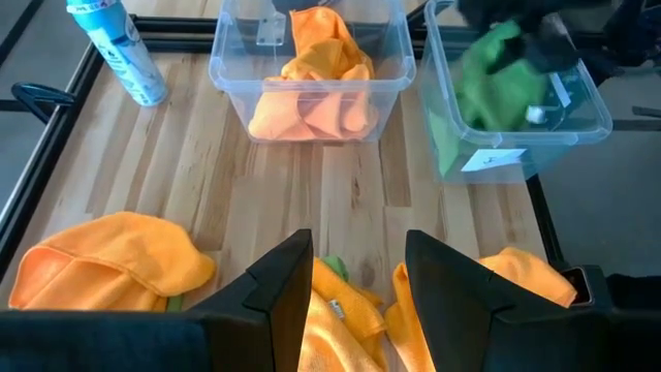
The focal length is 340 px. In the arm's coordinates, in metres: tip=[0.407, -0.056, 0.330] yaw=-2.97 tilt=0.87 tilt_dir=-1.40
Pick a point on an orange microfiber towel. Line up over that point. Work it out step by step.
Orange microfiber towel: at (122, 261)
Going straight down, the gripper lands at: (343, 338)
Error right in the picture ≈ -0.257 m
Error up in the picture ≈ 0.080 m
Picture right, in the arm's axes = (cos(yaw), sin(yaw)) = (cos(-2.97), sin(-2.97)) = (-0.985, -0.171)
Picture up, in the arm's axes = (-sin(yaw), cos(yaw)) = (0.171, -0.985)
Move = error right × picture right + error up × picture up = -0.257 × (-0.985, -0.171) + 0.080 × (0.171, -0.985) = (0.267, -0.035) m
Goal = tip + move = (0.407, -0.056) + (0.267, -0.035) = (0.674, -0.091) m
Distance to move = √(0.267² + (-0.035)²) = 0.269 m
Lined up already (within 0.02 m)? 0.269 ≥ 0.02, so no
